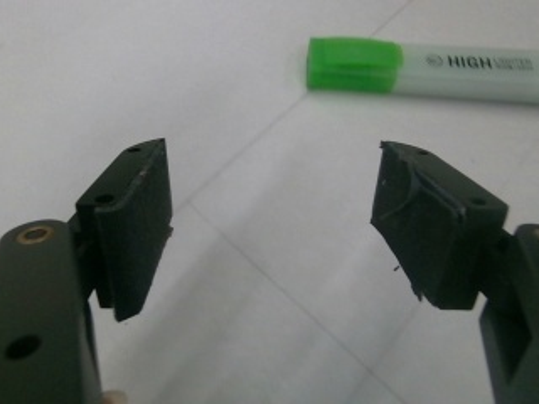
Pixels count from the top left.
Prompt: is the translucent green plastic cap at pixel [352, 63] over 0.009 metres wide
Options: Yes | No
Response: Yes

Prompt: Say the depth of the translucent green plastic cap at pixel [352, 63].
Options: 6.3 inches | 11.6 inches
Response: 6.3 inches

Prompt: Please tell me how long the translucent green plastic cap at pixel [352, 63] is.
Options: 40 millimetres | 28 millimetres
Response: 40 millimetres

